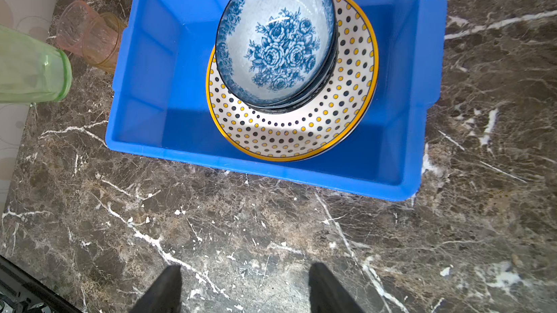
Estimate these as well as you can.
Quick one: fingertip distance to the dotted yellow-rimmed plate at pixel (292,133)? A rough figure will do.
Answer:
21 cm
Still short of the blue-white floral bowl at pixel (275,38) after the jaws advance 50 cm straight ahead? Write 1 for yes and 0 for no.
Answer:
0
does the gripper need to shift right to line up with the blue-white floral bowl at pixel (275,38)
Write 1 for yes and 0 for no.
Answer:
1
